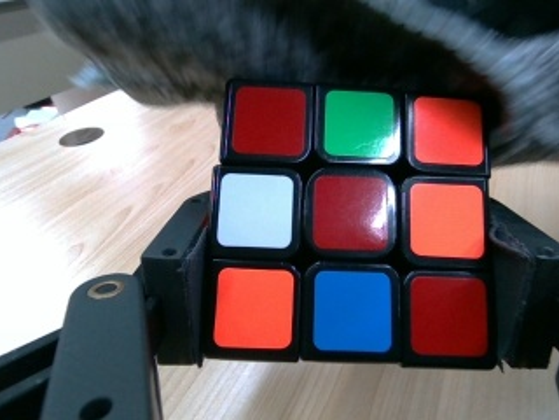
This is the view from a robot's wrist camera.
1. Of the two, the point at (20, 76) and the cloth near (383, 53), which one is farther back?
Farther: the point at (20, 76)
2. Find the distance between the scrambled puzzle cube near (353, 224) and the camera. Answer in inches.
3.3 inches.
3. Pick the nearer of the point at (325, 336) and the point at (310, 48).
The point at (325, 336) sits closer.
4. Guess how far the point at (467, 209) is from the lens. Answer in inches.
That's 3.3 inches.
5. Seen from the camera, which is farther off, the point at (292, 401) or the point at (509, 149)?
The point at (292, 401), I'd say.
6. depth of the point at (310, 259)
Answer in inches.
Roughly 3.4 inches.
